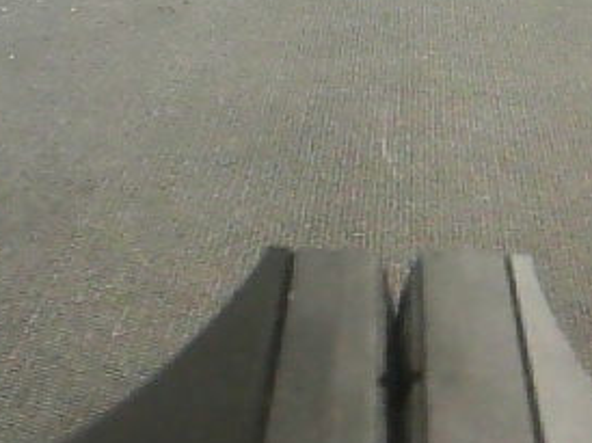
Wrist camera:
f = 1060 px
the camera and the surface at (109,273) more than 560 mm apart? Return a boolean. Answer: false
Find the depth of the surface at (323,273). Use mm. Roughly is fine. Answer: ~104 mm
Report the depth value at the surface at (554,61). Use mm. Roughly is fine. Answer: ~498 mm
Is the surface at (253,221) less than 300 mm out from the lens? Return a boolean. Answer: false
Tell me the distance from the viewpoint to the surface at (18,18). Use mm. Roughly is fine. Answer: ~526 mm
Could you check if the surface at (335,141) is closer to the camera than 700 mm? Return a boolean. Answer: true
